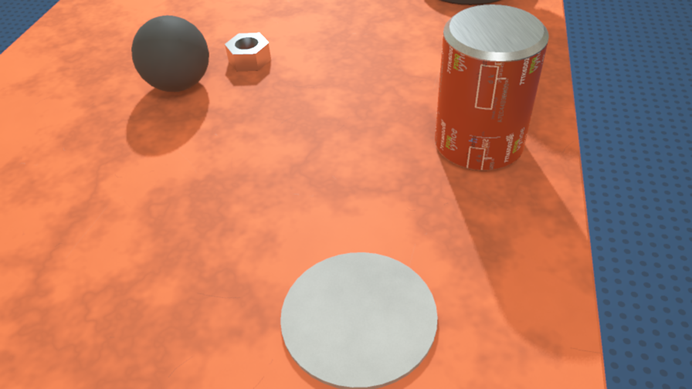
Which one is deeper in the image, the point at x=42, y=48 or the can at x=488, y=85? the point at x=42, y=48
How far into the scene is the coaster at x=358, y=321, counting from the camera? 377 mm
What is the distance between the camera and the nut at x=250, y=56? 579 mm
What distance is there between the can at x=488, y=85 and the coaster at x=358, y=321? 186 mm
